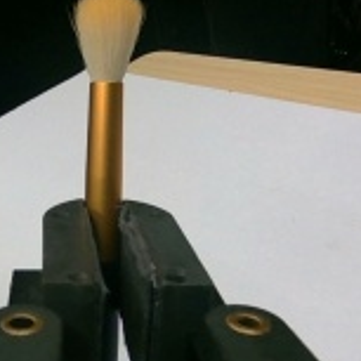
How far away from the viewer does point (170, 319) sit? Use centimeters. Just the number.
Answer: 7.5
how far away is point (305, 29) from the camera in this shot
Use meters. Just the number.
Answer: 1.608
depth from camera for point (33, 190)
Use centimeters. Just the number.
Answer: 40.9
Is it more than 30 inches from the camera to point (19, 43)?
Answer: Yes
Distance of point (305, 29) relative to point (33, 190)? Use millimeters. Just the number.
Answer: 1356
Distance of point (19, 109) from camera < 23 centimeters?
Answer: No
